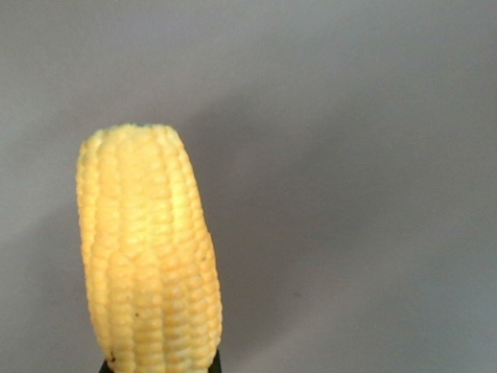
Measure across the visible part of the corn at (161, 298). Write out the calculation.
True size ≈ 4.3 cm
Endpoints: (88, 307), (219, 291)
Size in pixels = √((219 − 88)² + (307 − 291)²) = 132 px
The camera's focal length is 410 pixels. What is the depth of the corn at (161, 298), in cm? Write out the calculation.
Distance = focal length × true size / size in pixels = 410 × 4.3 / 132 = 13.4 cm
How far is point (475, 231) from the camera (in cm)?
29.0
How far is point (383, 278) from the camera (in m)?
0.282
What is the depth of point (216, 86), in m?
0.236
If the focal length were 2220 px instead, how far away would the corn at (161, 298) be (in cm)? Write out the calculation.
Distance = focal length × true size / size in pixels = 2220 × 4.3 / 132 = 72.3 cm
